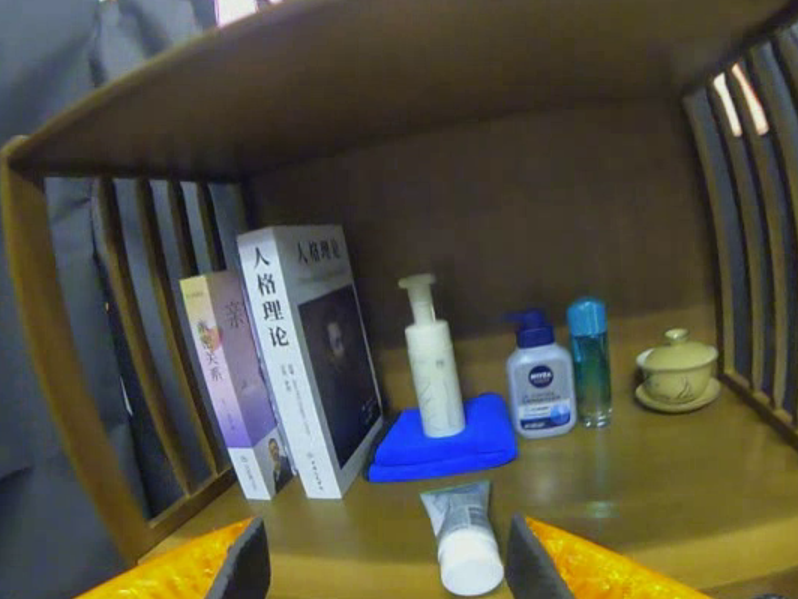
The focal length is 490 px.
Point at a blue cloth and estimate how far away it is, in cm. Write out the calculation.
Pixel: (413, 458)
Opposite edges: (375, 454), (510, 426)
Size in pixels = √((510 − 375)² + (454 − 426)²) = 138 px
Physical size ≈ 12.8 cm
Depth = focal length × physical size / size in pixels = 490 × 12.8 / 138 = 45.4 cm
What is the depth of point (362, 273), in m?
0.563
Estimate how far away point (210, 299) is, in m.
0.381
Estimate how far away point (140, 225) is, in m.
0.398
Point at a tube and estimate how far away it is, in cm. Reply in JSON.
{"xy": [459, 503], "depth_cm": 31.9}
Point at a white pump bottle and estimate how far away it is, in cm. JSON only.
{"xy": [432, 353], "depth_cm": 45.8}
